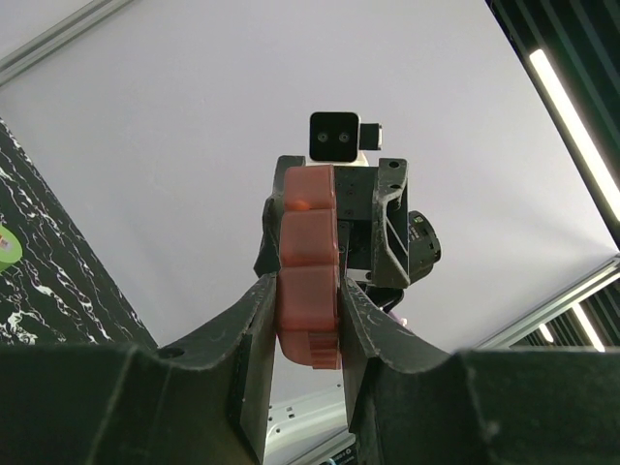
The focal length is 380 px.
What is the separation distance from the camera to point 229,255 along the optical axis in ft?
2.619

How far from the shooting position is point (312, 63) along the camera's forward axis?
30.89 inches

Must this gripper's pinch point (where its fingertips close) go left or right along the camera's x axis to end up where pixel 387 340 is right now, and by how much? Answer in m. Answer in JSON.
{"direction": "right", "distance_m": 0.019}

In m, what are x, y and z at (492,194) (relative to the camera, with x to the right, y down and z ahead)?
(0.391, -0.090, 0.812)

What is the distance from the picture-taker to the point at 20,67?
0.749 metres

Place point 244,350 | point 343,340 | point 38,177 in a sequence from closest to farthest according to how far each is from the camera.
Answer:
point 244,350
point 343,340
point 38,177

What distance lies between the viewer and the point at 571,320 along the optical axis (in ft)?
10.297

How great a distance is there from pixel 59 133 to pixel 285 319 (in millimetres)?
849

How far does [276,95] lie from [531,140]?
0.554 meters

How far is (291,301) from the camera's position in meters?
0.132

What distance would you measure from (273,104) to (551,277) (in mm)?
715

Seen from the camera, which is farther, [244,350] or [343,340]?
[343,340]

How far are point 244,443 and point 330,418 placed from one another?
19.81 inches

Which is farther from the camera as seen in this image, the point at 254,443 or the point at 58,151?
the point at 58,151

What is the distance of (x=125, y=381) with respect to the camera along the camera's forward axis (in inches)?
1.32

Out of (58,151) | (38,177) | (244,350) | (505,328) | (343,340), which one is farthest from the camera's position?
(505,328)

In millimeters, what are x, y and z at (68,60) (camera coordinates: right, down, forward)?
(-496, -358, 762)

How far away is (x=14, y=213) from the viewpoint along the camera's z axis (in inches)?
22.74

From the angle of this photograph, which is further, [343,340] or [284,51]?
[284,51]

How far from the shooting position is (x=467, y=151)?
2.639ft

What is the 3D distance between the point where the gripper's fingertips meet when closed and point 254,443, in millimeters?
71

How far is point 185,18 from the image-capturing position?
767 millimetres

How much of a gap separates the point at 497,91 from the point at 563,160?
20.9cm

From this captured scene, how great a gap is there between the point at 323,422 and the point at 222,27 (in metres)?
0.760

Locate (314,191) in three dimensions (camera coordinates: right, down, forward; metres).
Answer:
(0.001, -0.019, 0.162)

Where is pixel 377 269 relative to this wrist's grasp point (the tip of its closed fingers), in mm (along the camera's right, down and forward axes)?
(41, 1, 74)

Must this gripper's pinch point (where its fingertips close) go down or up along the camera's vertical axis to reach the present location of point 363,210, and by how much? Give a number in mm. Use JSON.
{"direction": "up", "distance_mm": 37}
